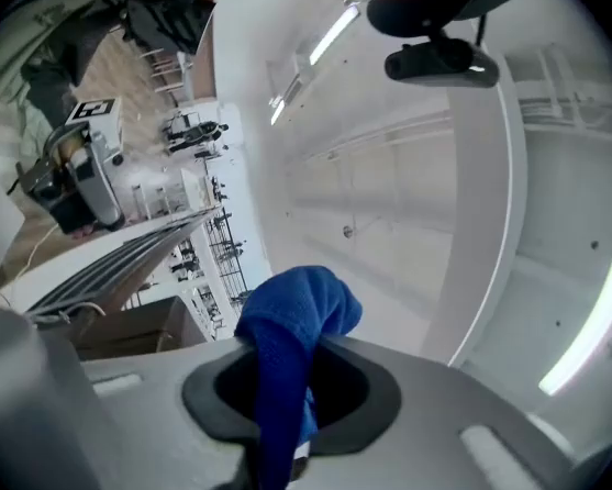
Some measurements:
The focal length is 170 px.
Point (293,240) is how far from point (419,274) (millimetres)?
Approx. 3876 millimetres.
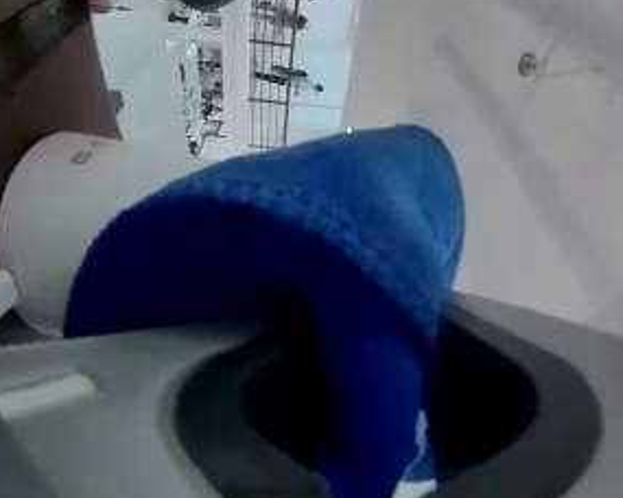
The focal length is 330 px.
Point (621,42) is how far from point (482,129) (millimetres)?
Approx. 1864 millimetres.
